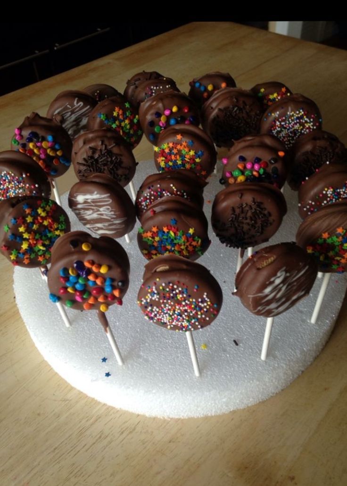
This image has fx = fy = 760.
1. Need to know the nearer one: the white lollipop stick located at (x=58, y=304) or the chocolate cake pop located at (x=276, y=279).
the chocolate cake pop
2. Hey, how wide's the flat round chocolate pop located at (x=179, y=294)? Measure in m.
about 0.050 m
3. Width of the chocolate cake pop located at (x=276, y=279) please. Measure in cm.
about 4.9 cm
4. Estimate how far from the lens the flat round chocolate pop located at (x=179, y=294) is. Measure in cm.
about 45.1 cm
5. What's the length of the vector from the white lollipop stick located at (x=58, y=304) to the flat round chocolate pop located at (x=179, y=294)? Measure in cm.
about 10.4 cm
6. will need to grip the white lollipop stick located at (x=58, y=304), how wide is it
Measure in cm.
about 0.3 cm
